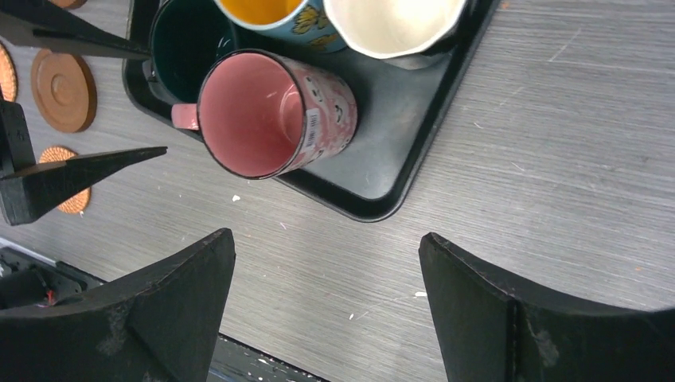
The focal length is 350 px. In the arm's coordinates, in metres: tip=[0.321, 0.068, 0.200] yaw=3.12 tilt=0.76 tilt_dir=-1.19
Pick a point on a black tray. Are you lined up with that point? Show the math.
Black tray: at (359, 182)
Where the gripper would land if it went straight down: (398, 179)
Error right in the picture ~ -0.038 m
Error up in the picture ~ -0.006 m
Picture right, in the arm's axes = (cos(yaw), sin(yaw)) = (cos(3.12), sin(3.12)) = (-1.000, 0.022)
Picture up, in the arm's axes = (-sin(yaw), cos(yaw)) = (-0.022, -1.000)
Move = error right * picture right + error up * picture up = -0.038 * (-1.000, 0.022) + (-0.006) * (-0.022, -1.000) = (0.038, 0.005) m
New position = tip + move = (0.321, 0.068) + (0.038, 0.005) = (0.359, 0.073) m
Distance to move = sqrt(0.038**2 + 0.005**2) = 0.038 m
Lined up (within 0.02 m)? 0.038 >= 0.02, so no
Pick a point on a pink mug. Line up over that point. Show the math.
Pink mug: at (273, 113)
Where the gripper would land if it went straight down: (398, 179)
Error right in the picture ~ -0.119 m
Error up in the picture ~ 0.060 m
Picture right, in the arm's axes = (cos(yaw), sin(yaw)) = (cos(3.12), sin(3.12)) = (-1.000, 0.022)
Picture up, in the arm's axes = (-sin(yaw), cos(yaw)) = (-0.022, -1.000)
Move = error right * picture right + error up * picture up = -0.119 * (-1.000, 0.022) + 0.060 * (-0.022, -1.000) = (0.118, -0.063) m
New position = tip + move = (0.321, 0.068) + (0.118, -0.063) = (0.439, 0.005) m
Distance to move = sqrt(0.118**2 + (-0.063)**2) = 0.134 m
Lined up to begin with (within 0.02 m)? 0.134 >= 0.02, so no
